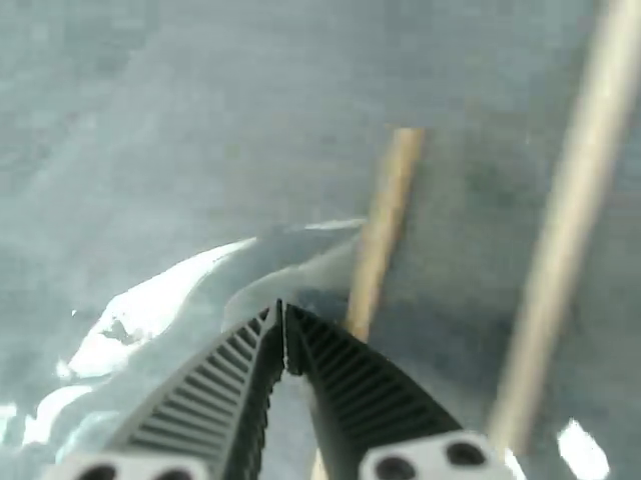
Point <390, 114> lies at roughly 11.3 cm from the camera.
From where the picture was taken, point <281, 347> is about 12.3 cm away.
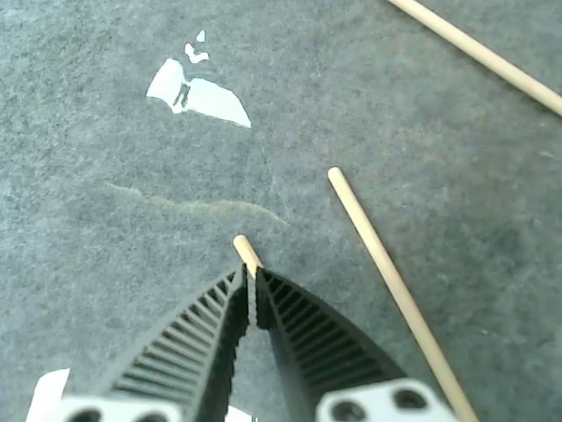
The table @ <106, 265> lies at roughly 16.5 cm from the camera.
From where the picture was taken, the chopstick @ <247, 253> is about 15.8 cm away.
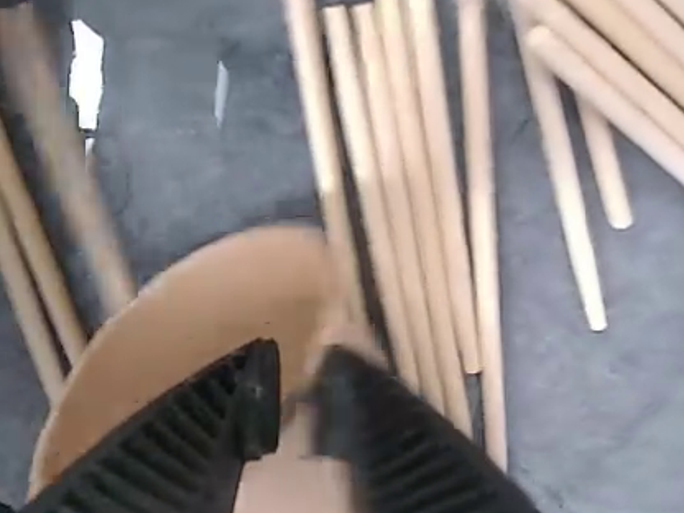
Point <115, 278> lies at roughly 19.1 cm from the camera.
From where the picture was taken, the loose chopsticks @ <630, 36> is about 15.6 cm away.
